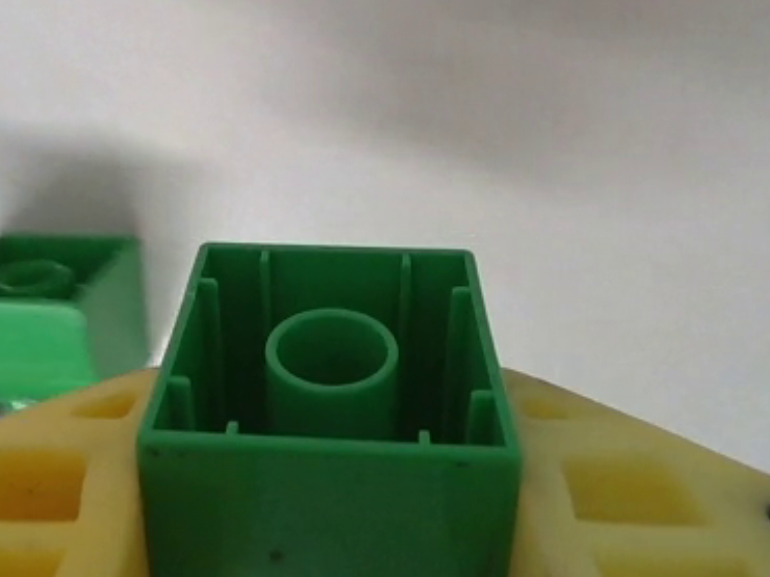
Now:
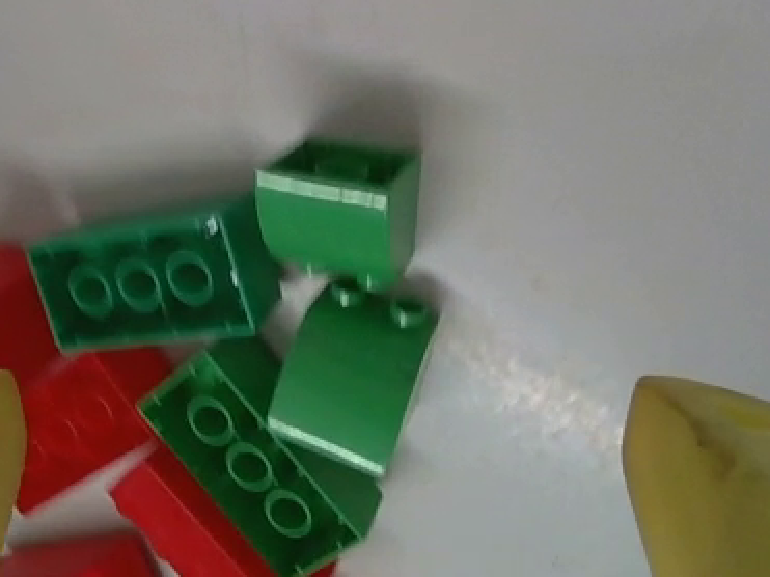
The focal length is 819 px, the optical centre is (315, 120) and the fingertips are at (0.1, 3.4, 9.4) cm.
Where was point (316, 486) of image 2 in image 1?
out of view
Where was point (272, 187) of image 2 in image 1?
out of view
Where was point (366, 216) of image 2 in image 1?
[59, 334]
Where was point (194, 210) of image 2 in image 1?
out of view
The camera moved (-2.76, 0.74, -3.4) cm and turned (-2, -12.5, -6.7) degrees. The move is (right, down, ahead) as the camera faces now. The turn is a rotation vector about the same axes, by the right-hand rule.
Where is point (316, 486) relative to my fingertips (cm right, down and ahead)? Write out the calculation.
In image 1: out of view, so can't triangulate
Estimated depth ≈ 20.9 cm
Right of the camera = (x − centre x) × depth ÷ focal length = (316 − 315) × 20.9 ÷ 819 = 0.0 cm
Down from the camera = (y − centre y) × depth ÷ focal length = (486 − 120) × 20.9 ÷ 819 = 9.3 cm
From the fingertips = (right, down, depth) − fingertips = (0.0, 9.3, 20.9) − (0.1, 3.4, 9.4) = (-0.1, 5.9, 11.5) cm
Between the fingers? no
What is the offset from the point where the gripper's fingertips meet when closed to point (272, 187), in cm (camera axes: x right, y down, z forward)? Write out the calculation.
In image 1: out of view, so can't triangulate
Estimated depth ≈ 18.8 cm
Right of the camera = (x − centre x) × depth ÷ focal length = (272 − 315) × 18.8 ÷ 819 = -1.0 cm
Down from the camera = (y − centre y) × depth ÷ focal length = (187 − 120) × 18.8 ÷ 819 = 1.5 cm
From the fingertips = (right, down, depth) − fingertips = (-1.0, 1.5, 18.8) − (0.1, 3.4, 9.4) = (-1.1, -1.9, 9.4) cm
Between the fingers? no
